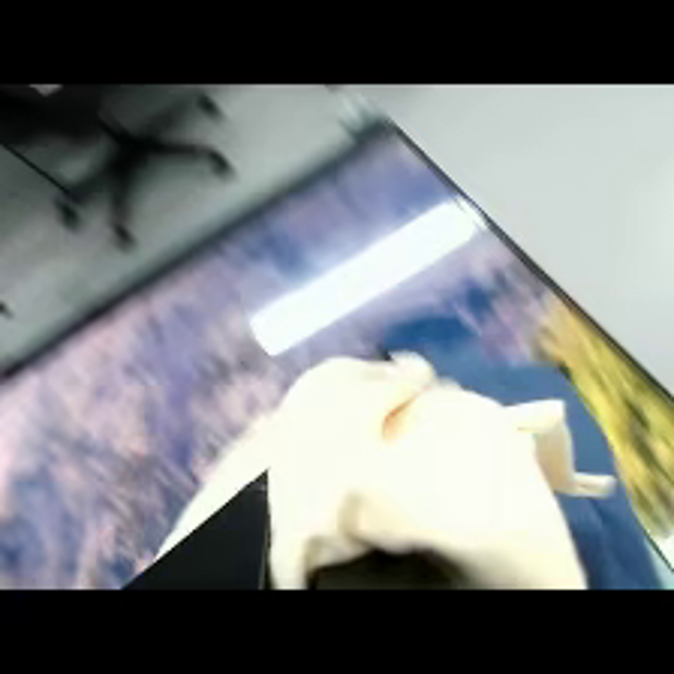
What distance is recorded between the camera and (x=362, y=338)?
0.744 m

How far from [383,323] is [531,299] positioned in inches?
5.97

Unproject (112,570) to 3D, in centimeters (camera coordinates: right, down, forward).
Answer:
(-19.2, 20.8, 73.7)

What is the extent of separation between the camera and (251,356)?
0.802 meters

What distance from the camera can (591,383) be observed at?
0.612m

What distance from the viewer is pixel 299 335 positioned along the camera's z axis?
78.5 centimetres

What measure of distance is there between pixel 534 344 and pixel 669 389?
0.122 m

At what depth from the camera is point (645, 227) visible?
2.219ft

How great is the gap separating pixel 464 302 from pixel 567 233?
0.410 ft

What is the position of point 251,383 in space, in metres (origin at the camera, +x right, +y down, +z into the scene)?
(-0.047, 0.009, 0.778)

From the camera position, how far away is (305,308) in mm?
803

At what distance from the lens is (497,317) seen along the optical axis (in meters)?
0.690

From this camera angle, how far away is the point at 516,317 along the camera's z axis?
68.3cm

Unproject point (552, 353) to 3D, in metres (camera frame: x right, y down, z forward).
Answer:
(0.242, -0.021, 0.644)

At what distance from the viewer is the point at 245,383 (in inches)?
30.83
